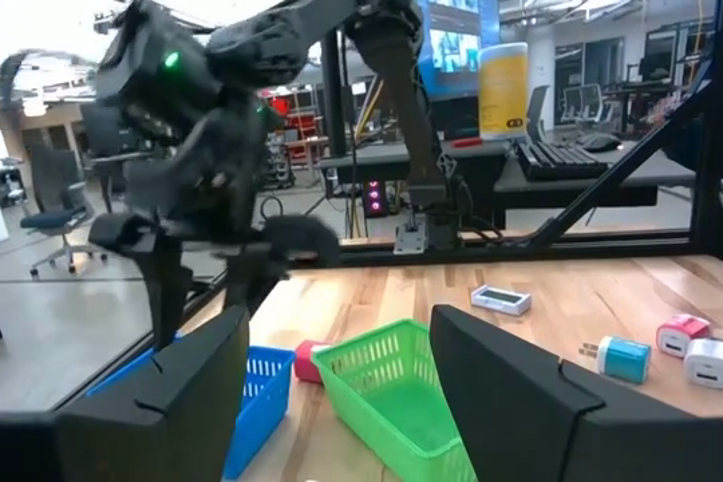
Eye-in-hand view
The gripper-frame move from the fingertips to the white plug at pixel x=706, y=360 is 32 cm right, 15 cm down and 20 cm forward.
